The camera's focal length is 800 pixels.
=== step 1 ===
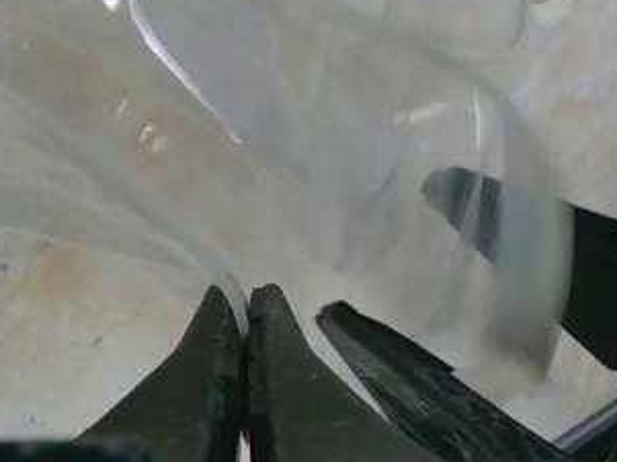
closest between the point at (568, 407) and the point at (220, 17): point at (220, 17)
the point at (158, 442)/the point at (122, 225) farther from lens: point at (122, 225)
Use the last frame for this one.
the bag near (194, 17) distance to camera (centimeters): 22.4
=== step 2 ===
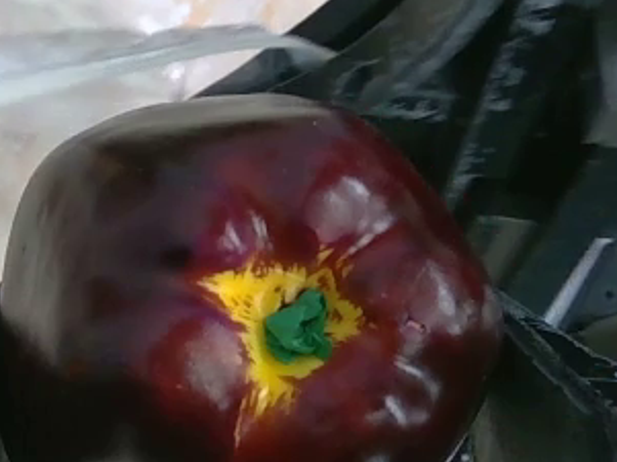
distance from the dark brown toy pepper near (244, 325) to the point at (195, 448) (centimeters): 1.5
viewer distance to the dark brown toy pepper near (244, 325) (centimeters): 9.1
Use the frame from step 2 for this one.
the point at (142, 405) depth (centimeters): 8.9
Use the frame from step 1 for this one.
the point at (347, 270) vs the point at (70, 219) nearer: point at (70, 219)
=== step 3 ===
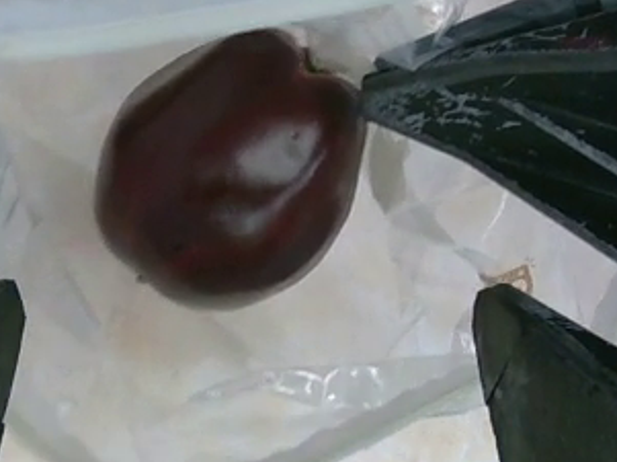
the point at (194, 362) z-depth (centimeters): 34.7
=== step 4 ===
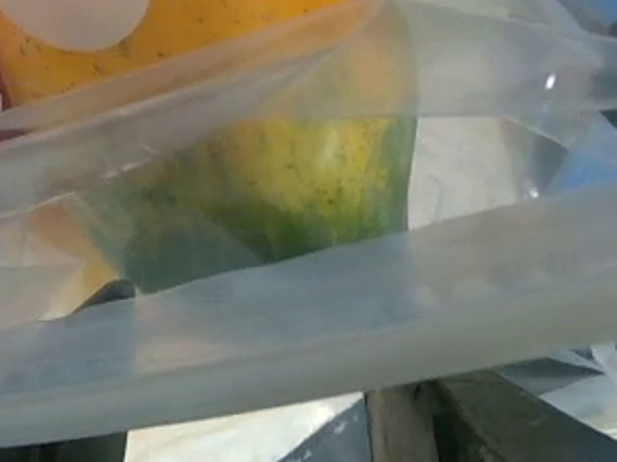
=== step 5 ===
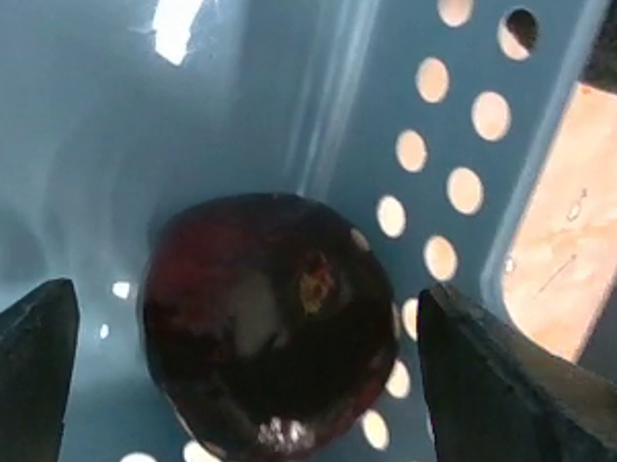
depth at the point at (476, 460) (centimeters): 11.5
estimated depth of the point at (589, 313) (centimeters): 26.7
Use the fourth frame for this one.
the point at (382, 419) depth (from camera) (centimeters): 12.5
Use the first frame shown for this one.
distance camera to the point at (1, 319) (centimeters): 21.6
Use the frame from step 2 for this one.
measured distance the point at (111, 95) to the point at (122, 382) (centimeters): 30.3
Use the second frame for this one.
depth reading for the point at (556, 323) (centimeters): 51.2
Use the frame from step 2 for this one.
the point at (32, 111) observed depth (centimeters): 35.8
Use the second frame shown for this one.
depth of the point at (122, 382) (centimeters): 9.0
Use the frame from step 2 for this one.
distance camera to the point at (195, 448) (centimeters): 8.9
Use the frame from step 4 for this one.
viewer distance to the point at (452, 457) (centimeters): 8.5
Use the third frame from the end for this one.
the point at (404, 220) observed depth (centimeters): 39.9
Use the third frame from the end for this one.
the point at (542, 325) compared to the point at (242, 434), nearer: point at (542, 325)
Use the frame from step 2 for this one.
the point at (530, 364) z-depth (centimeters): 10.8
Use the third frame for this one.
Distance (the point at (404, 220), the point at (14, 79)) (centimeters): 19.4
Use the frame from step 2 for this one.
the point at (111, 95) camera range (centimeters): 37.3
